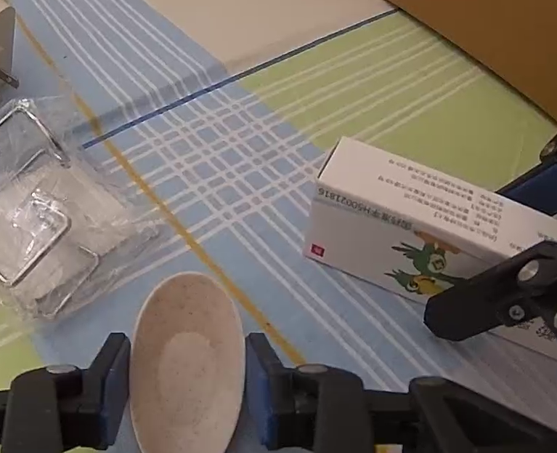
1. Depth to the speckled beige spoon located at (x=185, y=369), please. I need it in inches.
5.8 inches or so.
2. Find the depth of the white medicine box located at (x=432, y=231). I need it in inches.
6.4 inches from the camera.
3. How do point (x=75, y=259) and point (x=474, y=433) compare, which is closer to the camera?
point (x=474, y=433)
